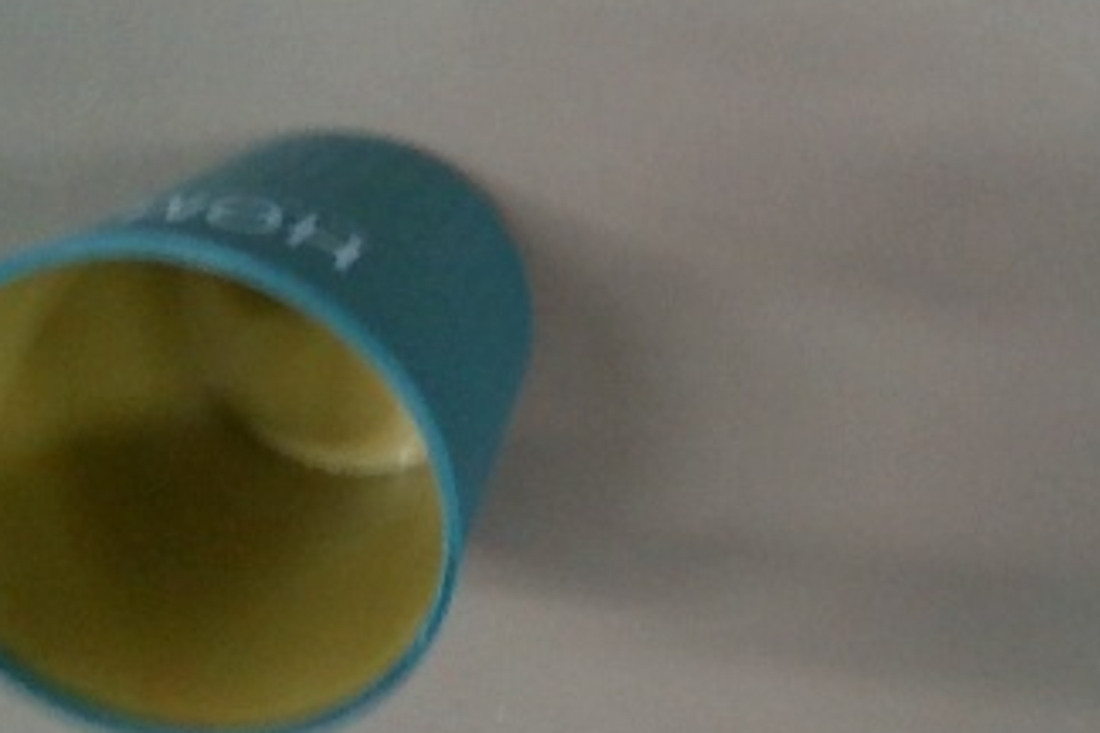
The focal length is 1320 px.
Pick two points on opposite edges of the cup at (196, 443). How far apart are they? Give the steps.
Real size ~ 8.3 cm
Opposite edges: (99, 224), (319, 721)
Apparent size = sqrt((319 - 99)**2 + (721 - 224)**2) = 544 px
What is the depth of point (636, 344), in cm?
27.7
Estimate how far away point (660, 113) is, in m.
0.260
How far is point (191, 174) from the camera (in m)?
0.263
